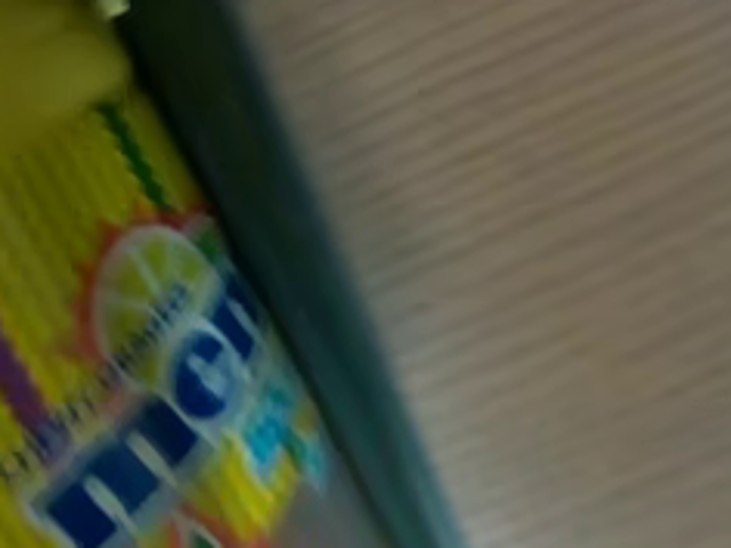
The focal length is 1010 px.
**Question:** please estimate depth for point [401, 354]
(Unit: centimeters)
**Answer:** 17.2 cm

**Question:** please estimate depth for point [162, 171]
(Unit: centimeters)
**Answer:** 11.2 cm

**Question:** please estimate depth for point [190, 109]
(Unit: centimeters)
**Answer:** 14.8 cm

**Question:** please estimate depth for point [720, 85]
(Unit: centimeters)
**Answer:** 17.8 cm

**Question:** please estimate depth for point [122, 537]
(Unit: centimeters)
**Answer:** 10.3 cm

